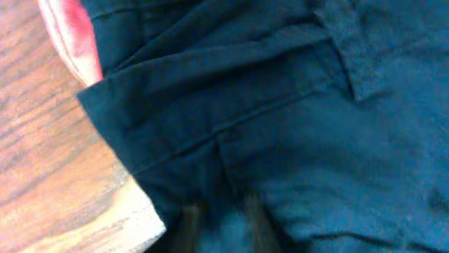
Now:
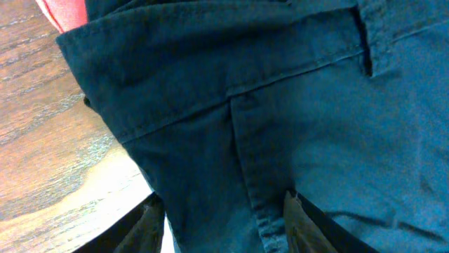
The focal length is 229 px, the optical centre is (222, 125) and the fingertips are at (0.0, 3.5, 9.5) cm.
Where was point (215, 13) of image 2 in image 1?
[197, 61]
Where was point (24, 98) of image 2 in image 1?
[63, 136]
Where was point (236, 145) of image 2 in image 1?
[226, 173]
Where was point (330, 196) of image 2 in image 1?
[326, 217]
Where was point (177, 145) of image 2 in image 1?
[176, 176]
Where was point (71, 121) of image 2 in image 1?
[99, 153]
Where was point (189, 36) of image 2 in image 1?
[176, 83]
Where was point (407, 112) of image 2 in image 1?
[404, 129]
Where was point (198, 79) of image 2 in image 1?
[189, 119]
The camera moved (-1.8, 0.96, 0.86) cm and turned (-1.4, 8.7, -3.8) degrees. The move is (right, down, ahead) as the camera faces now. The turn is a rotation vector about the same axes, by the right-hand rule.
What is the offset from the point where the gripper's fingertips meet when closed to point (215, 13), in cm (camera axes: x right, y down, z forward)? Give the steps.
Same point in image 1: (197, 61)
Lens distortion: small
Without the rotation = (197, 61) rotated by (1.4, -8.7, 3.8) degrees = (165, 50)
Parallax in x = 165 - 215 = -50 px
Pixels from centre = 165 - 222 = -57 px
Depth = (focal length · move right - pixels from centre · move ahead) / parallax = (229 · (-1.8) - (-57) · 0.86) / (-50) = (-412.2 - (-49.02)) / (-50) = -363.18 / (-50) = 7.3 cm
Right of the camera = (x - centre x) · depth / focal length = (215 - 222) · 7.3 / 229 = -0.2 cm
Down from the camera = (y - centre y) · depth / focal length = (13 - 125) · 7.3 / 229 = -3.6 cm
Offset = (right, down, depth) - fingertips = (-0.2, -3.6, 7.3) - (0.0, 3.5, 9.5) = (-0.2, -7.1, -2.2) cm
Is that point where the fingertips would close? no
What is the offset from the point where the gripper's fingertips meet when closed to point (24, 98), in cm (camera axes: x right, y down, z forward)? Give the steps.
Same point in image 1: (63, 136)
Lens distortion: small
Without the rotation = (63, 136) rotated by (1.4, -8.7, 3.8) degrees = (5, 118)
Parallax in y = 118 - 98 = 20 px
Pixels from centre = 118 - 125 = -7 px
Depth = (focal length · move down - pixels from centre · move ahead) / parallax = (229 · 0.96 - (-7) · 0.86) / 20 = (219.84 - (-6.02)) / 20 = 225.86 / 20 = 11.3 cm
Right of the camera = (x - centre x) · depth / focal length = (24 - 222) · 11.3 / 229 = -9.8 cm
Down from the camera = (y - centre y) · depth / focal length = (98 - 125) · 11.3 / 229 = -1.3 cm
Offset = (right, down, depth) - fingertips = (-9.8, -1.3, 11.3) - (0.0, 3.5, 9.5) = (-9.8, -4.8, 1.8) cm
Is that point where the fingertips would close? no
